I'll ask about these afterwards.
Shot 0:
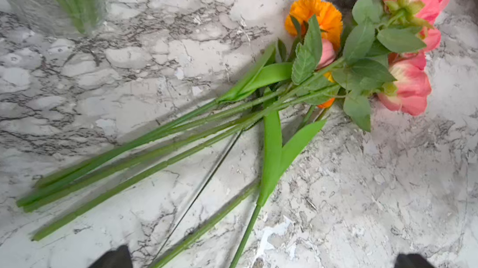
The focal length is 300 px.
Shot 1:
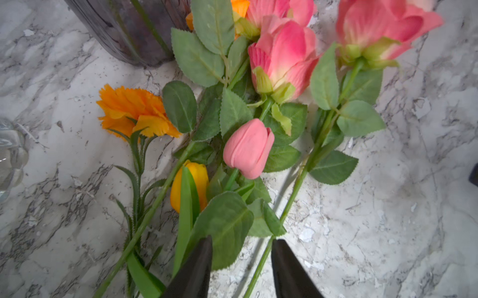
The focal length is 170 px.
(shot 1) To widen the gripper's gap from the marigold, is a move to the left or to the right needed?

right

